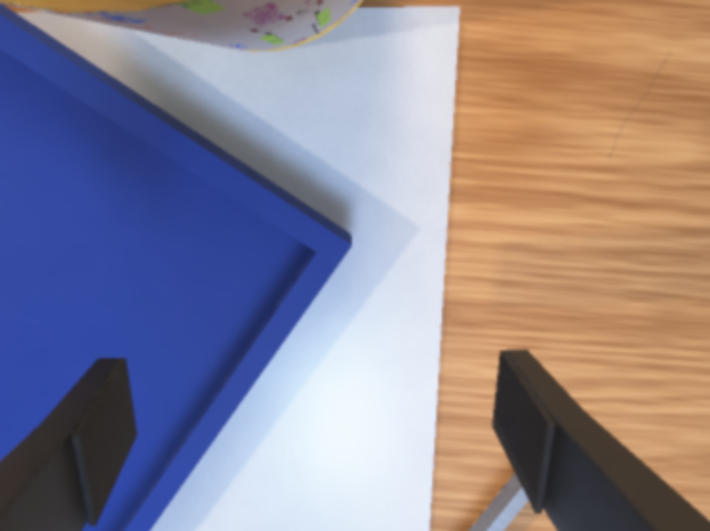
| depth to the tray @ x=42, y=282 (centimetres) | 16.7 |
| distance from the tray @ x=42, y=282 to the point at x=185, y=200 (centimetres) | 4.9 |
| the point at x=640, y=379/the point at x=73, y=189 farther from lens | point at x=640, y=379 |
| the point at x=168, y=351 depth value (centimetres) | 17.5 |
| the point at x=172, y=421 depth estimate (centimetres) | 18.2 |
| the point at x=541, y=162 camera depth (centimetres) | 16.5 |
